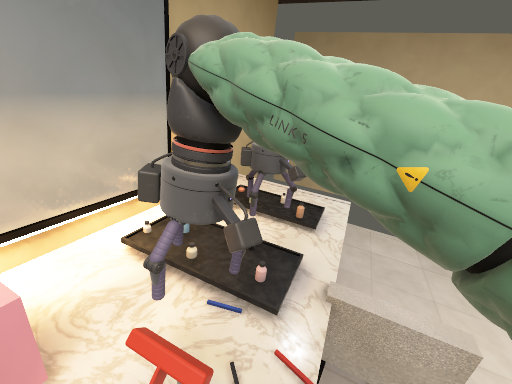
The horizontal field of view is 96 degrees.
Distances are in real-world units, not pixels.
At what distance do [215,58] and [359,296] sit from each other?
1249mm

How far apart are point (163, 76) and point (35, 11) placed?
2.526ft

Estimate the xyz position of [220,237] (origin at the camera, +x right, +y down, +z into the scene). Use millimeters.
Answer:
(-222, 285, 1447)

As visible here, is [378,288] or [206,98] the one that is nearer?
[206,98]

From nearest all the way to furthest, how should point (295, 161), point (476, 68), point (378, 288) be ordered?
point (295, 161), point (378, 288), point (476, 68)

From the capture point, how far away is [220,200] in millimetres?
229

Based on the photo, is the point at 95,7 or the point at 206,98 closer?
the point at 206,98

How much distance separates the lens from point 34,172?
1.186m

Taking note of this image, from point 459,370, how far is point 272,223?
1199mm

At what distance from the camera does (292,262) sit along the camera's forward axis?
4.263ft

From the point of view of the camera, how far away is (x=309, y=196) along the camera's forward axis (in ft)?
7.912

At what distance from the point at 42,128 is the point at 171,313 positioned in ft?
3.683

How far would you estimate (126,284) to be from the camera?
107.8 centimetres

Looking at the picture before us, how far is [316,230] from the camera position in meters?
1.760

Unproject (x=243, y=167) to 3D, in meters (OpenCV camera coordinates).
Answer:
(-0.191, -0.374, 3.531)

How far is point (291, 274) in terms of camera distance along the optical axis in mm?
1183

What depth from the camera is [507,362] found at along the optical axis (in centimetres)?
183.3

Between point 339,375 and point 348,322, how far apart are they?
0.827m

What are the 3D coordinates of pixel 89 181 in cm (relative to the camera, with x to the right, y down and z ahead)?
(-104.4, -6.6, 144.9)

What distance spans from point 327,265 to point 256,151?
1.132 m

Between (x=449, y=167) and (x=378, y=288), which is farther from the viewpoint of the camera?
(x=378, y=288)

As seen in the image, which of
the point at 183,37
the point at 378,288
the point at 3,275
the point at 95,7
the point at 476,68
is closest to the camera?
the point at 183,37

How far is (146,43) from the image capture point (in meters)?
1.561
